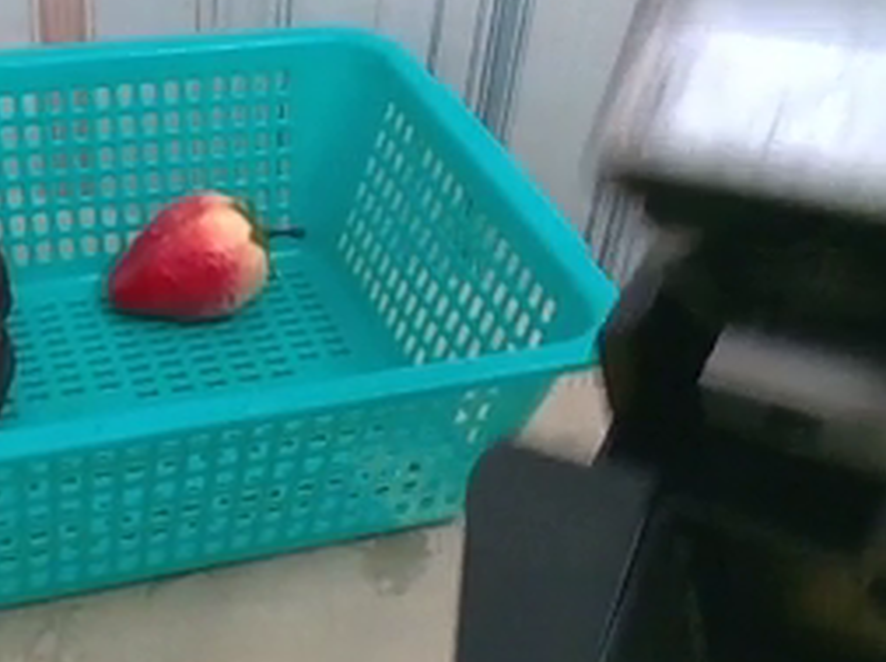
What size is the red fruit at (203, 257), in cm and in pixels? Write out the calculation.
True size: about 6.7 cm
Edge pixels: (120, 257), (267, 257)
Apparent size = 267 - 120 = 147 px
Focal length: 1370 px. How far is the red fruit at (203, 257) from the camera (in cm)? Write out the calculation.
Distance from the camera = focal length * true size / apparent size = 1370 * 6.7 / 147 = 62.4 cm
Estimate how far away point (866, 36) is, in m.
0.073
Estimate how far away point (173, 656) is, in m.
0.484
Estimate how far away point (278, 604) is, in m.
0.506
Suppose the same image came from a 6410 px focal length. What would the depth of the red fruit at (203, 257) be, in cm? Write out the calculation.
Distance from the camera = focal length * true size / apparent size = 6410 * 6.7 / 147 = 292.2 cm
